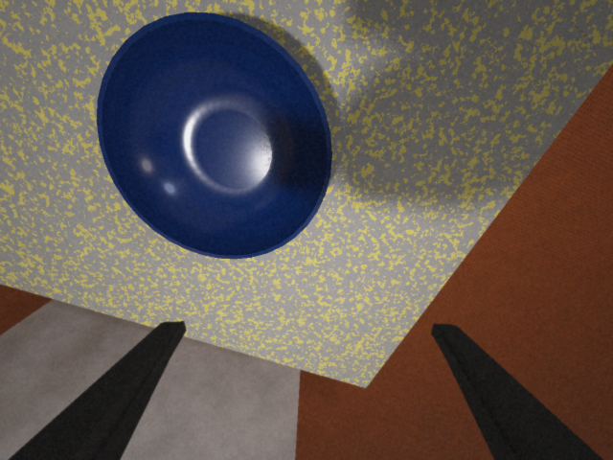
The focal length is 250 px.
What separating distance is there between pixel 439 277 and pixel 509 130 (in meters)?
0.130

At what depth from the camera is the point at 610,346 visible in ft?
3.916

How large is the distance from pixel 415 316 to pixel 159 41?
11.60 inches

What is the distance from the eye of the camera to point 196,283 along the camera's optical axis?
9.51 inches

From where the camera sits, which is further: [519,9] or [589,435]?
[589,435]

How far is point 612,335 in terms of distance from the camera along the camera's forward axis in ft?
3.825

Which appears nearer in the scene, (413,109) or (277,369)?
(413,109)

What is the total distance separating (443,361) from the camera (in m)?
1.271

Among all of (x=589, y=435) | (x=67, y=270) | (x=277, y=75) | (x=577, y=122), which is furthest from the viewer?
(x=589, y=435)

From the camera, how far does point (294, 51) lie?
0.530 feet

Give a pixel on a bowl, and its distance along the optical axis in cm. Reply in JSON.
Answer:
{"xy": [214, 135], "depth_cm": 18.1}

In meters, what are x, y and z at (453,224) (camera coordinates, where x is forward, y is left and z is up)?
(0.208, -0.125, 0.004)

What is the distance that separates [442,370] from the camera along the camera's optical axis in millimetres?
1298

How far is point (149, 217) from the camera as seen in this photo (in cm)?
17.2

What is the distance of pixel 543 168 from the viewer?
86.1cm

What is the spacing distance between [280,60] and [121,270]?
23.5cm

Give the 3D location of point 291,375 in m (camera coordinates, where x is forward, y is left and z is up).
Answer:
(0.603, 0.036, -0.357)

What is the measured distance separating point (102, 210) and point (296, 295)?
0.189 metres
